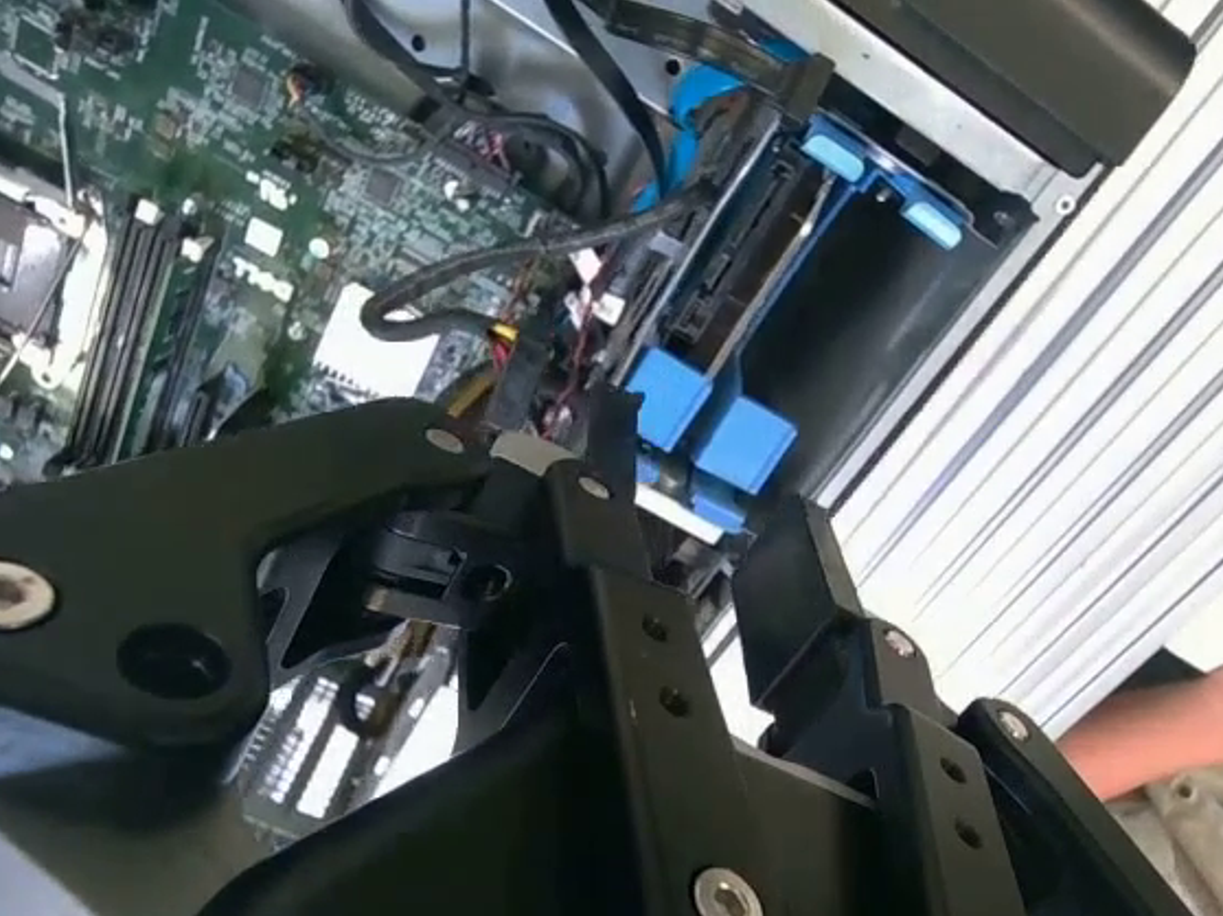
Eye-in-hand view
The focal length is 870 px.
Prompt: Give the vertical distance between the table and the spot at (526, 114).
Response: It's 1.8 centimeters up.

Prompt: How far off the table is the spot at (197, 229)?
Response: Its height is 2.3 centimeters.

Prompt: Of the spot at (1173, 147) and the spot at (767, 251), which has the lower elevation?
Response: It's the spot at (1173, 147).

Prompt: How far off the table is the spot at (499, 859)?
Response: Its height is 34.0 centimeters.

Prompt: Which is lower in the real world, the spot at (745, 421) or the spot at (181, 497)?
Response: It's the spot at (745, 421).

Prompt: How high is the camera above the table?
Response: It's 38.5 centimeters up.

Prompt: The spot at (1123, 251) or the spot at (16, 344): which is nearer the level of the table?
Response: It's the spot at (1123, 251).

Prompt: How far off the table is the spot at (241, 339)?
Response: Its height is 1.9 centimeters.

